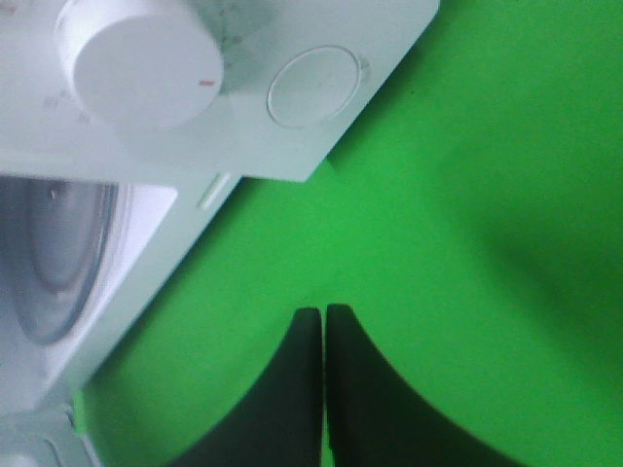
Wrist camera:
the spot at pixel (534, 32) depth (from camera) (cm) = 15
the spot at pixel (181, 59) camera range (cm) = 11
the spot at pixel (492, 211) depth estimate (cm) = 16
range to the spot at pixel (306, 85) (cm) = 16
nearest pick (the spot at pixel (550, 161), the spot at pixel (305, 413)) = spot at pixel (305, 413)
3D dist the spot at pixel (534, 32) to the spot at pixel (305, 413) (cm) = 14
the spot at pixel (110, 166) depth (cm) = 15
